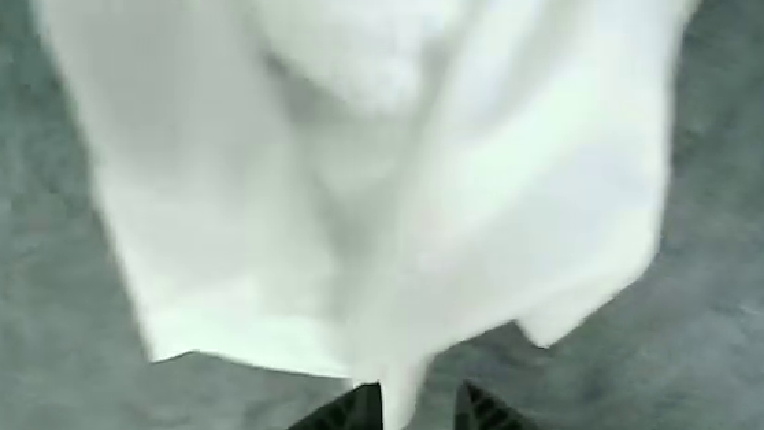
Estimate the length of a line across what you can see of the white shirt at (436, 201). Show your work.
Real size ~ 17.7 cm
Endpoints: (96, 201), (664, 201)
Size in the image = 664 - 96 = 568 px
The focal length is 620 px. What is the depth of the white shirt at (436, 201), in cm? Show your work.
Distance = focal length * real size / size in the image = 620 * 17.7 / 568 = 19.3 cm
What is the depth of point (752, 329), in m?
0.20
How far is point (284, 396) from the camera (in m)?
0.22
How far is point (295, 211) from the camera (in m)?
0.19
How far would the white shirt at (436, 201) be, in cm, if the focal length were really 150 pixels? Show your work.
Distance = focal length * real size / size in the image = 150 * 17.7 / 568 = 4.7 cm
